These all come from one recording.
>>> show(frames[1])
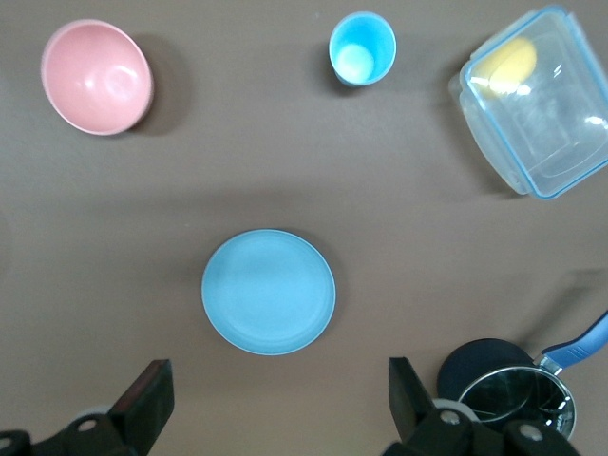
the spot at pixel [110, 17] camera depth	49.5 cm
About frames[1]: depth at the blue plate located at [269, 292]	56.8 cm
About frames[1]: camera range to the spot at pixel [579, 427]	60.6 cm
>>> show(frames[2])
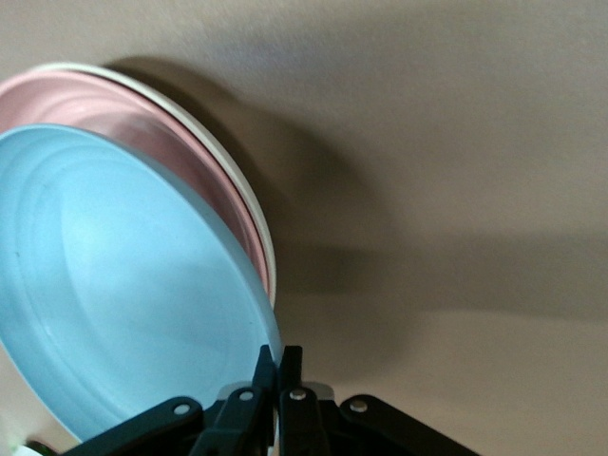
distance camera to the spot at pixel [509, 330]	18.2 cm
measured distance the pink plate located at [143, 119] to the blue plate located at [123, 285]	8.9 cm
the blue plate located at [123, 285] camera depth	19.8 cm
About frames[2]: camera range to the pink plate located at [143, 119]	18.5 cm
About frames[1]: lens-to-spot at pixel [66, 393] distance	61.2 cm
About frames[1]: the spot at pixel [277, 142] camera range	52.4 cm
